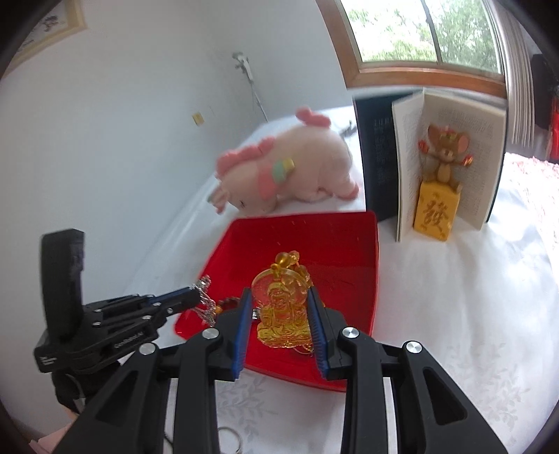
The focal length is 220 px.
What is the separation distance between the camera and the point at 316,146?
355mm

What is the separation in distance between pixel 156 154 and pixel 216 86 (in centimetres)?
81.4

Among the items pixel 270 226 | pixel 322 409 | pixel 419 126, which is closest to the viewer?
pixel 322 409

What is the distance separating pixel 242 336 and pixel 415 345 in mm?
70

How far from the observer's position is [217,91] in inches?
54.77

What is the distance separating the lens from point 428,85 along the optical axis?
3.316ft

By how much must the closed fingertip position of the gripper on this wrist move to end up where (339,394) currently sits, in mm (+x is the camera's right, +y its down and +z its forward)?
(68, 145, 64)

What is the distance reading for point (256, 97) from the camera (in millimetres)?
1478

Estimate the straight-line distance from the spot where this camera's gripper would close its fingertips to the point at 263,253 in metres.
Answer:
0.274

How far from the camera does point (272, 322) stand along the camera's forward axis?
0.448ft

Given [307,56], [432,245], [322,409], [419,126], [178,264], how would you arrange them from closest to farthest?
[322,409] < [419,126] < [432,245] < [178,264] < [307,56]

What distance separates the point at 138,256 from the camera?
3.540ft

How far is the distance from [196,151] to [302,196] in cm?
124.4

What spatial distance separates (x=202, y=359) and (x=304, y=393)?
0.701ft

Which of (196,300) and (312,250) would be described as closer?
(196,300)

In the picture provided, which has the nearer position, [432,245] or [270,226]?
[432,245]

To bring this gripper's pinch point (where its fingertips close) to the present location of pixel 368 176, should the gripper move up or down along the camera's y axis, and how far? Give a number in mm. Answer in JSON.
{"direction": "up", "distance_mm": 126}

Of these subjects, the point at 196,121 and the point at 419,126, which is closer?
the point at 419,126

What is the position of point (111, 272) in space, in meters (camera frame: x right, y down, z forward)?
(-0.949, 0.194, 0.930)

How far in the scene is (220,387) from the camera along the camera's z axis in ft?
0.796

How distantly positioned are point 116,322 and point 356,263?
0.311 metres

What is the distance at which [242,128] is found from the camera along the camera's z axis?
66.52 inches

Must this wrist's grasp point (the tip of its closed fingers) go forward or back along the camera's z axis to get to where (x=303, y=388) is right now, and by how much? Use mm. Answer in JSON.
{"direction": "forward", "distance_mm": 84}

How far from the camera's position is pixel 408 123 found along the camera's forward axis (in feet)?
0.664

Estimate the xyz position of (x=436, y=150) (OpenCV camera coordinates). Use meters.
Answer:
(0.217, -0.121, 0.218)

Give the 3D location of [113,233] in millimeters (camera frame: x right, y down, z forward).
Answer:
(-928, -27, 930)

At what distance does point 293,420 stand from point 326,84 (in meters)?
1.846
